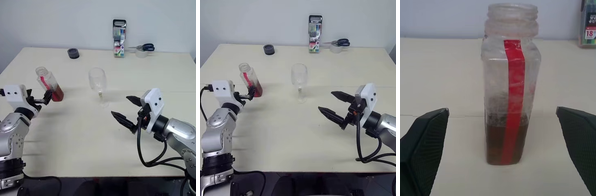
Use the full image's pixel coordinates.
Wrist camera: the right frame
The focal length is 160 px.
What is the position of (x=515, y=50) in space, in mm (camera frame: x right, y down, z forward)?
(13, -35, 119)

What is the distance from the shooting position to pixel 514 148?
163 millimetres

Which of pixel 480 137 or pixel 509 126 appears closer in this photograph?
pixel 509 126

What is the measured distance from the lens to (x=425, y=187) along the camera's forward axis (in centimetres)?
6.5

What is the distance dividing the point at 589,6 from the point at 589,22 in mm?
45

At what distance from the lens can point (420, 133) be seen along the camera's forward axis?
65 millimetres

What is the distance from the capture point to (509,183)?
0.163 metres

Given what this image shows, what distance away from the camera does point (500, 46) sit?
0.123 meters

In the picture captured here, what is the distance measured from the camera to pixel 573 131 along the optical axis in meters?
0.085

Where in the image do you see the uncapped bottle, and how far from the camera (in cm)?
(510, 85), 12.4 cm

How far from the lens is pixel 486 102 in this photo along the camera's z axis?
0.138m

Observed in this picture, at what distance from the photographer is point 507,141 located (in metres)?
0.156

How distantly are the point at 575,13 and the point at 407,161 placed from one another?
609 mm

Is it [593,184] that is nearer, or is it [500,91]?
[593,184]

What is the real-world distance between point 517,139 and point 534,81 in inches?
2.29

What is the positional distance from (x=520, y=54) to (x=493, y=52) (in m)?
0.020

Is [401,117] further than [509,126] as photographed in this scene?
Yes

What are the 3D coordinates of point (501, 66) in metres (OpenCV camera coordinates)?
(0.002, -0.022, 0.115)
